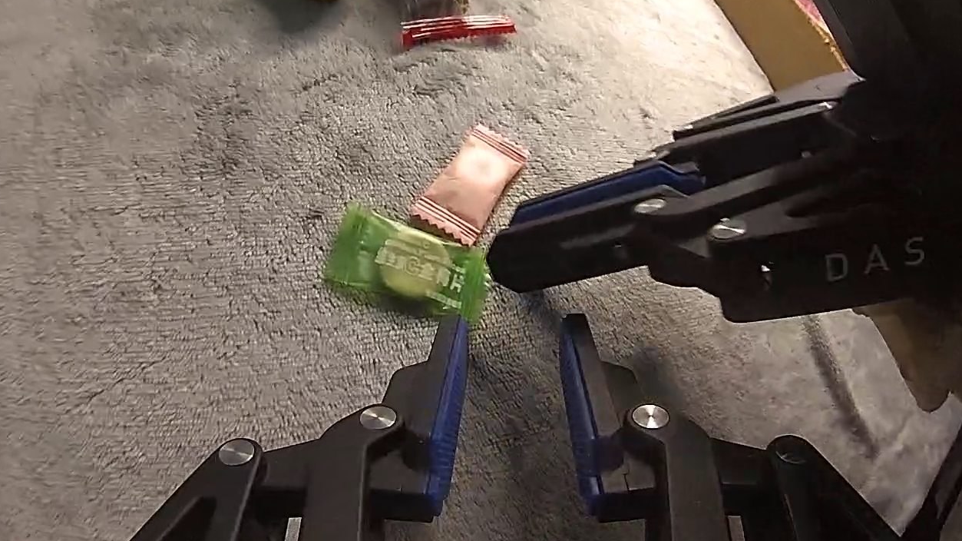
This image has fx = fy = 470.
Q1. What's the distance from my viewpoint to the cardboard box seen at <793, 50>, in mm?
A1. Depth: 299 mm.

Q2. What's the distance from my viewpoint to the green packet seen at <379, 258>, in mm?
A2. Depth: 133 mm.

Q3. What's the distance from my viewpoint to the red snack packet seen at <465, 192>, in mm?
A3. Depth: 156 mm.

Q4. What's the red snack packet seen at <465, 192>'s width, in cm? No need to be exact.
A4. I'd put it at 2 cm.

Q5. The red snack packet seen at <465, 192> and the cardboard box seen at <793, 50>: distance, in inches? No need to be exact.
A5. roughly 11 in

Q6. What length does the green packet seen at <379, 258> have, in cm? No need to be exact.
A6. Looks like 5 cm.

